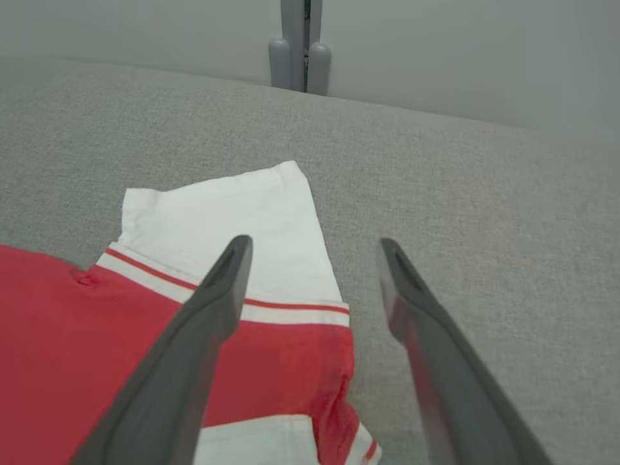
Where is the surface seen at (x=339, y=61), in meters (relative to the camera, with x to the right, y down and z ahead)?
(0.052, -0.302, 0.550)

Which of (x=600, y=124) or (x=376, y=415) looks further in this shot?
(x=600, y=124)

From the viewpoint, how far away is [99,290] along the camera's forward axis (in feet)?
0.66

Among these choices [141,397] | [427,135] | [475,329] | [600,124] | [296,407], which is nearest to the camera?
[141,397]

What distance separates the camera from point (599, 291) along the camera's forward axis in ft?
0.72

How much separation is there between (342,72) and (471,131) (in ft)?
1.12

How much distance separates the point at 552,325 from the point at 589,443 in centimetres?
7.1

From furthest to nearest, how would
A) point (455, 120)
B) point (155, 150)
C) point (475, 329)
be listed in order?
point (455, 120) > point (155, 150) > point (475, 329)

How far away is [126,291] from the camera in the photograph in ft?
0.66

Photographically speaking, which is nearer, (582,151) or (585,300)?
(585,300)

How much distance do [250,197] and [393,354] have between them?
0.482 ft

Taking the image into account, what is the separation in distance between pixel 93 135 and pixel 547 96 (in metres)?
0.64

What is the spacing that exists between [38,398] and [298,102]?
294mm

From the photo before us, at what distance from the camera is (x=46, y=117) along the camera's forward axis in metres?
0.28

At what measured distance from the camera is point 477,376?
63 millimetres

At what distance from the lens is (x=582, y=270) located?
0.23 meters

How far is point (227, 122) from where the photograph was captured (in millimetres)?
284

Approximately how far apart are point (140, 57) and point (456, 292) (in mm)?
703

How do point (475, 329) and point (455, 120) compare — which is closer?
point (475, 329)

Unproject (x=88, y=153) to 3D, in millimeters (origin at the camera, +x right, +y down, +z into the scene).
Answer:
(-180, -64, 257)

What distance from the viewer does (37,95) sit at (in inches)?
11.66

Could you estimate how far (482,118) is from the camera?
0.57 m

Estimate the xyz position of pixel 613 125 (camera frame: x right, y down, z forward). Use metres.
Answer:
(0.523, -0.184, 0.512)
